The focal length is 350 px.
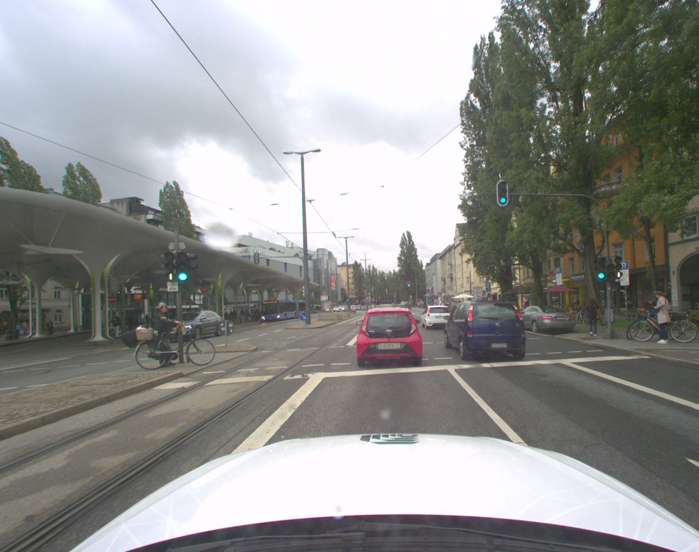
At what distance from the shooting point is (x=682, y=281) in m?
22.3

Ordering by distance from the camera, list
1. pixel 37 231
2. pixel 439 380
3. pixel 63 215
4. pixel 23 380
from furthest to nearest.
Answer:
1. pixel 37 231
2. pixel 63 215
3. pixel 23 380
4. pixel 439 380

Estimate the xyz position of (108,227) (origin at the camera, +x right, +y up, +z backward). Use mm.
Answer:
(-12807, 2508, -20755)

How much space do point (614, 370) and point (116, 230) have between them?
24.1 meters

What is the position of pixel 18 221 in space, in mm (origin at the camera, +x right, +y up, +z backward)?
(-17592, 2783, -21208)

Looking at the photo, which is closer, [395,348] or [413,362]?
[395,348]

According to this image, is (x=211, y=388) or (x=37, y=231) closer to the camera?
(x=211, y=388)

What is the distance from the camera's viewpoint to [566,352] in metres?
9.86

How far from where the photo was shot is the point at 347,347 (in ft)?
41.4

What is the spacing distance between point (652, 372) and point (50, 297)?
72.1 metres

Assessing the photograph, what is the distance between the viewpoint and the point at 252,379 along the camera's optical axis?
7.51m

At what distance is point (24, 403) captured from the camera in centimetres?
597

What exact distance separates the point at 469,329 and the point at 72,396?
317 inches

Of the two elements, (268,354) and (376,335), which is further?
(268,354)

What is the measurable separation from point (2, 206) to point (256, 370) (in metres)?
19.0

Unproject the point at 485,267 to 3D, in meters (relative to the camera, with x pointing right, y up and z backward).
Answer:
(14.77, 0.86, -36.74)

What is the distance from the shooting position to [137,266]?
34.8m

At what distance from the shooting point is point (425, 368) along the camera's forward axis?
793cm

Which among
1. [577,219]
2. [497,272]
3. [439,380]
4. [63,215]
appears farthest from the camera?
[497,272]

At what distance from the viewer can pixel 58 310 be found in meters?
59.1

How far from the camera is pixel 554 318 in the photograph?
1589 centimetres

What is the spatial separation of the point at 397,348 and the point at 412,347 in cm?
35

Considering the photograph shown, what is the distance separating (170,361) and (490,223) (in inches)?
1102
